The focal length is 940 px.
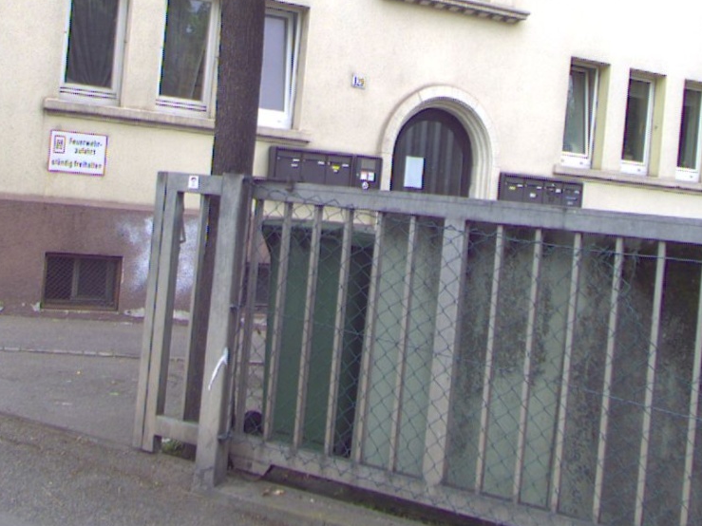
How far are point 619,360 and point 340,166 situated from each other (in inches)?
227

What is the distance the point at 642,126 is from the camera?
11.2 m

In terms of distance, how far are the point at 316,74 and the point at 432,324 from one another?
5.54 m

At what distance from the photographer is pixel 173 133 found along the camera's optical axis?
323 inches

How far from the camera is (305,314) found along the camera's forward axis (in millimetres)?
4085

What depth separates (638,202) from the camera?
1095 centimetres

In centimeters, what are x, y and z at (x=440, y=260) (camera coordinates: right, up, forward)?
(34, 1, 365)

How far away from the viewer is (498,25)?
975 cm

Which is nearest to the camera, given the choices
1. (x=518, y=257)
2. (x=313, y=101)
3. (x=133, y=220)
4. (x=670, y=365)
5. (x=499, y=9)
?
(x=670, y=365)

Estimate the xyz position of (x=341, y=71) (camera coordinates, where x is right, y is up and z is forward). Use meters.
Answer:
(-0.09, 1.77, 8.95)

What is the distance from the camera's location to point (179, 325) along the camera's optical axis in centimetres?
829

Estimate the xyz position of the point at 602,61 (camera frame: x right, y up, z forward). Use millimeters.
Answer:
(2783, 2163, 10469)

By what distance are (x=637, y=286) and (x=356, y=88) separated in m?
6.04

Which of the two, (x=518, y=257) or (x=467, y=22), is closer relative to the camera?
(x=518, y=257)

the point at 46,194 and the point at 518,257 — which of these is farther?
the point at 46,194

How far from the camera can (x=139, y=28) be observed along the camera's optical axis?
26.1ft

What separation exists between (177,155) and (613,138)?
16.8 feet

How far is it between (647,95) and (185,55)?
5658 mm

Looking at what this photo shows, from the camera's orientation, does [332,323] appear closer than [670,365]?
No

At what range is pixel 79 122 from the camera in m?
7.81

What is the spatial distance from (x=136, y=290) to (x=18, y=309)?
3.28 feet

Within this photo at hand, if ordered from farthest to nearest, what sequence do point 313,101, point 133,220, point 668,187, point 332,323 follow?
point 668,187, point 313,101, point 133,220, point 332,323

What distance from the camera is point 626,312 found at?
331cm
